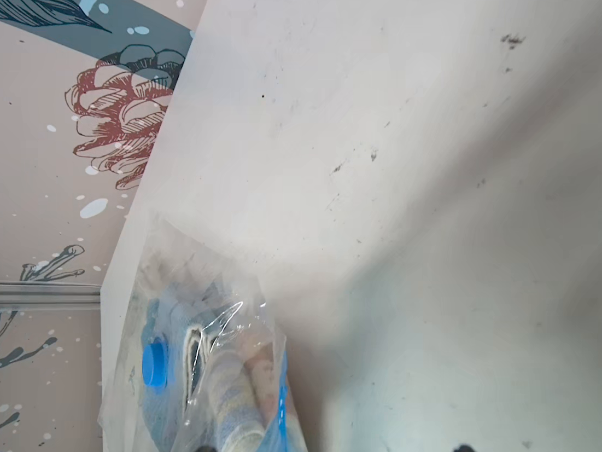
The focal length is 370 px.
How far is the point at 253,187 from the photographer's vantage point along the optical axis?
0.304m

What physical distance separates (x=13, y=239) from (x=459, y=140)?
0.807m

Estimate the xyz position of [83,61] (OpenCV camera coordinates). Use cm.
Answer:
(-27.0, -19.1, 50.4)

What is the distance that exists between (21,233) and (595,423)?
0.843 metres

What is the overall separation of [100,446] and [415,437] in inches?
31.87

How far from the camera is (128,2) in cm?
46.3

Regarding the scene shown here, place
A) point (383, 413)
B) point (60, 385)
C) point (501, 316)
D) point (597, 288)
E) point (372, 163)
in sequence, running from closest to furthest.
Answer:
point (597, 288) < point (501, 316) < point (383, 413) < point (372, 163) < point (60, 385)

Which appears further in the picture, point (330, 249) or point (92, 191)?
point (92, 191)

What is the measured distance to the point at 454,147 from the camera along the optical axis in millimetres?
156

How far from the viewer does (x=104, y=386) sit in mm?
725

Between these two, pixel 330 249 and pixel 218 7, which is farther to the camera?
pixel 218 7

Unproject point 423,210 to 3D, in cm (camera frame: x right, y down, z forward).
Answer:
(5.7, -0.6, 16.5)

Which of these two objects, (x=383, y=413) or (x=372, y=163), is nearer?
(x=383, y=413)

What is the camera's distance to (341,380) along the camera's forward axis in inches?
7.77

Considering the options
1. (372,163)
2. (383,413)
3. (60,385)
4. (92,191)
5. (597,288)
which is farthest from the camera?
(60,385)

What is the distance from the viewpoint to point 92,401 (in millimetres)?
781

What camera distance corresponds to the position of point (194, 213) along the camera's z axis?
1.354 ft

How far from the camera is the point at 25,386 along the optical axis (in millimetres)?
744

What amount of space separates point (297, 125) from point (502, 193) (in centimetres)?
15.6

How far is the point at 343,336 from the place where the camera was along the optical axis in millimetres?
200

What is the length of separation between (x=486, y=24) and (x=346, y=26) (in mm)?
97

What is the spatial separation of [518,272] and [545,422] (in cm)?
4.9

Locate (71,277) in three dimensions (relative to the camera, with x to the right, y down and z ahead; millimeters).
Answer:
(-490, 106, 833)
